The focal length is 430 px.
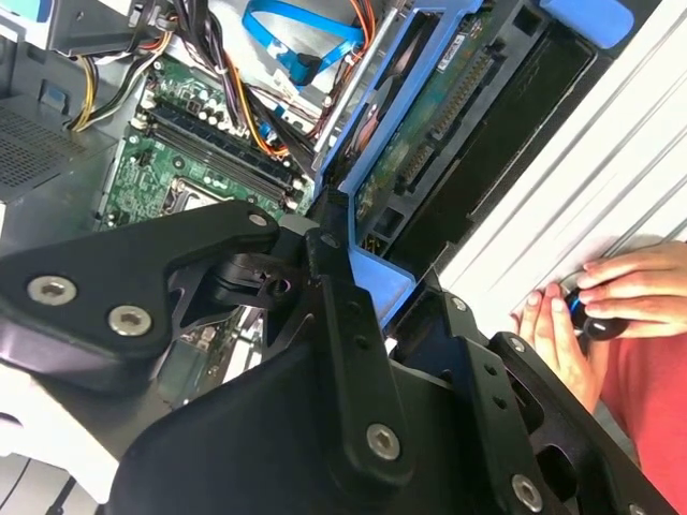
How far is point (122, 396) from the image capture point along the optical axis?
2.67 inches

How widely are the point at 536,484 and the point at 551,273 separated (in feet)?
1.48

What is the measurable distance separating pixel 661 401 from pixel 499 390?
26.51 inches

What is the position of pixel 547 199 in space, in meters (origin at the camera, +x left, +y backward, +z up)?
(-0.209, -0.430, 0.056)

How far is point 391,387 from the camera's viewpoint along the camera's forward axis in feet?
0.25

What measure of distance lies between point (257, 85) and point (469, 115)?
0.860 ft

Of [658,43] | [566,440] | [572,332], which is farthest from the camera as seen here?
[572,332]

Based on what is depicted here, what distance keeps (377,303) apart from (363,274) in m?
0.01

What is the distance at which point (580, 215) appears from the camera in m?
0.44

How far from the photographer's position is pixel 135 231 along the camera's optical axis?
0.285 ft

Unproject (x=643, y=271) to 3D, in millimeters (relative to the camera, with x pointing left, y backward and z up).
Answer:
(-296, -413, -17)

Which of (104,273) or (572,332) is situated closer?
(104,273)

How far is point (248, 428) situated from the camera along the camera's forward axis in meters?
0.07

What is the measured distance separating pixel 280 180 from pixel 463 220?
0.947ft

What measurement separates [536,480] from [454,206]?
0.07 metres

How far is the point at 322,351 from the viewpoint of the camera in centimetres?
8.1

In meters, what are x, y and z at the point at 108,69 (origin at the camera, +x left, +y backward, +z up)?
(0.205, -0.370, 0.163)

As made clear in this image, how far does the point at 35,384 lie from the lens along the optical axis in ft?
0.20

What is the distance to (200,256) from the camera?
92 millimetres

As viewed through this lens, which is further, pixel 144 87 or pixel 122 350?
pixel 144 87

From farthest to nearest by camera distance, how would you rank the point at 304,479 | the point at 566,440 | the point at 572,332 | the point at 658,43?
the point at 572,332 > the point at 658,43 > the point at 566,440 > the point at 304,479

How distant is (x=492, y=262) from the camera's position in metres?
0.47

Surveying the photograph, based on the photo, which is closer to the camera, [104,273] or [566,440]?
[104,273]
